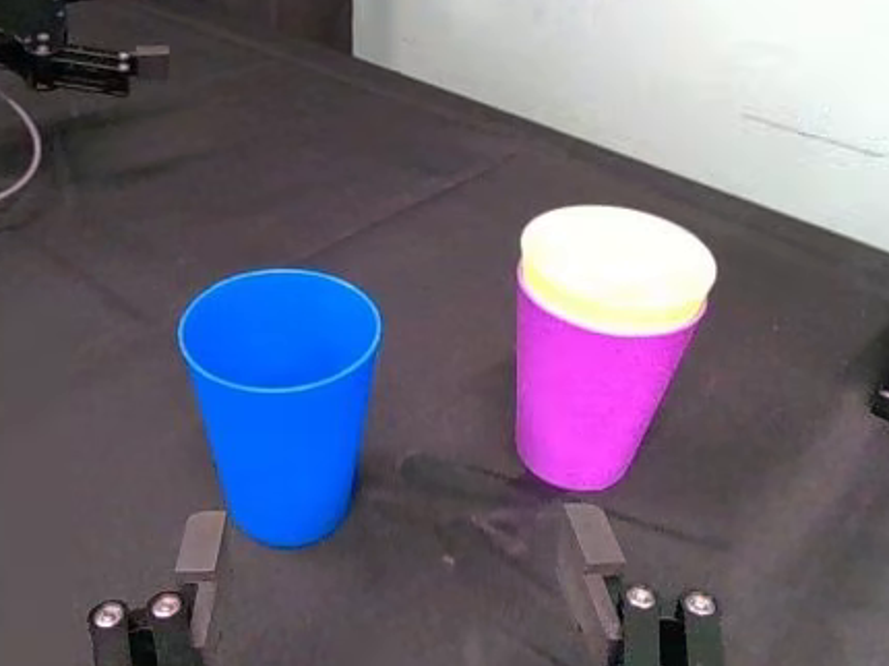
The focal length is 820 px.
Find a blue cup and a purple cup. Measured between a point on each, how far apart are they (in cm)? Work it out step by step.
Blue cup: pixel (278, 342), depth: about 29.7 cm
Purple cup: pixel (594, 387), depth: about 27.1 cm
Difference in the image plane: about 10.8 cm
Depth difference = 29.7 - 27.1 = 2.6 cm
Total distance = sqrt(difference in the image plane^2 + depth difference^2) = sqrt(10.8^2 + 2.6^2) = 11.1 cm
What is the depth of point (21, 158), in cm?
54.4
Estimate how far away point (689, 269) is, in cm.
26.4
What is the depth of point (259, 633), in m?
0.257
